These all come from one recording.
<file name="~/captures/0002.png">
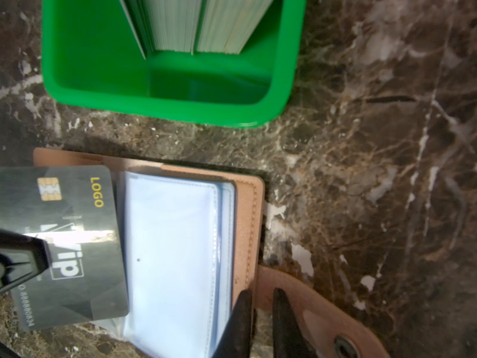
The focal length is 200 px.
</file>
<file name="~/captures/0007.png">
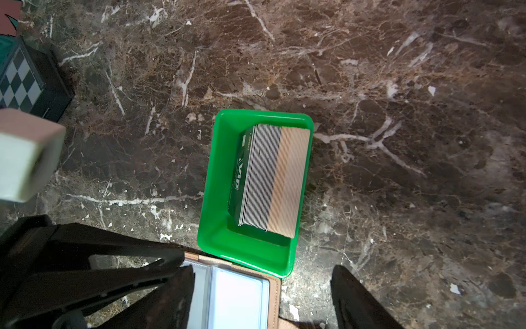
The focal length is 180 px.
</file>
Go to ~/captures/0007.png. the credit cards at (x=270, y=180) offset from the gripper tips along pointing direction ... 76mm
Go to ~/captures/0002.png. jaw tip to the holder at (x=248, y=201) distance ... 44mm
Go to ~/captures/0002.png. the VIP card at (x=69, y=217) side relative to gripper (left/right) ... left
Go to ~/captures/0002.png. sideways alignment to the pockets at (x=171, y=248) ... left 45mm
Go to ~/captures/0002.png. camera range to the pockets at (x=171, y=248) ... 104mm
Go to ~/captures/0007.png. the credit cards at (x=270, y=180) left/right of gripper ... right
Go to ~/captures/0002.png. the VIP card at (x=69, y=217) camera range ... 104mm
